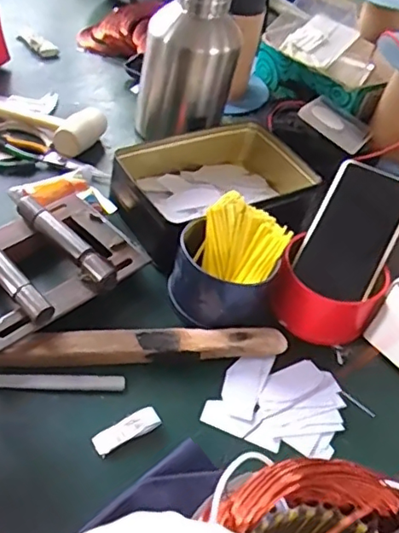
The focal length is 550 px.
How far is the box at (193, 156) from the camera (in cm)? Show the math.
Opposite edges: (122, 219), (301, 158)
Actual span ≈ 23.0 cm
Span in the image = √((301 - 122)² + (219 - 158)²) = 189 px
Depth = focal length × actual span / span in the image = 550 × 23.0 / 189 = 66.9 cm
